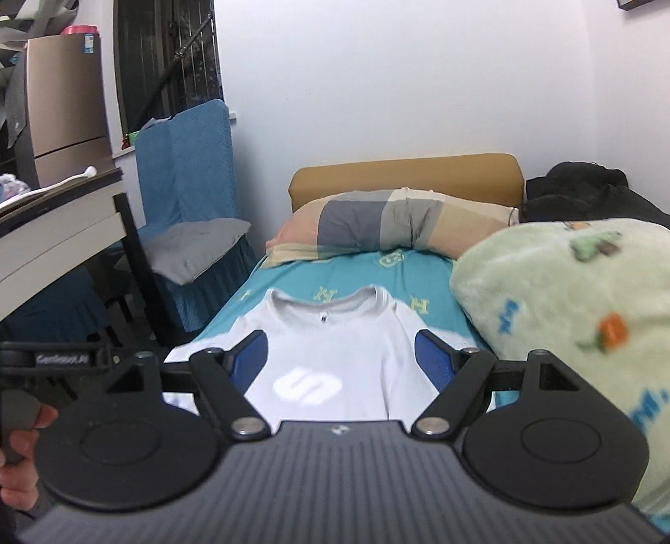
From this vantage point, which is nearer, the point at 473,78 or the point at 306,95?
the point at 473,78

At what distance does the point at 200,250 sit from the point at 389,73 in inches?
33.81

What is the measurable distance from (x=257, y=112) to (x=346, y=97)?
1.268 ft

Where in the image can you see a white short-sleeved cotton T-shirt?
(337,345)

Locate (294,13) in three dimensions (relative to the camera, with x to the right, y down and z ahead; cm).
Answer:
(-16.0, -96.6, 88.3)

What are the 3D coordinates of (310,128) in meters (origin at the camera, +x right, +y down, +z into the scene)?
(-0.092, -0.533, 1.088)

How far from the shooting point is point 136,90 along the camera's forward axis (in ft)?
4.505

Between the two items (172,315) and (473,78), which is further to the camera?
(172,315)

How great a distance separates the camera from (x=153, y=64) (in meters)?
1.265

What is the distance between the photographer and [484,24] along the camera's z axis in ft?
2.260

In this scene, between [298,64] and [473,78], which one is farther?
[298,64]

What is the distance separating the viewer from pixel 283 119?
1.112 m

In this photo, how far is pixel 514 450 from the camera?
1.78 inches

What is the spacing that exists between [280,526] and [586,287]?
1.173 feet

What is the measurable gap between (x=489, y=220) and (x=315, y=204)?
45.6 cm

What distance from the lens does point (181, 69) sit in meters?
1.265

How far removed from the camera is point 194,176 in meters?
1.168

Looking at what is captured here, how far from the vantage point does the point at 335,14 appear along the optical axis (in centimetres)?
84.1
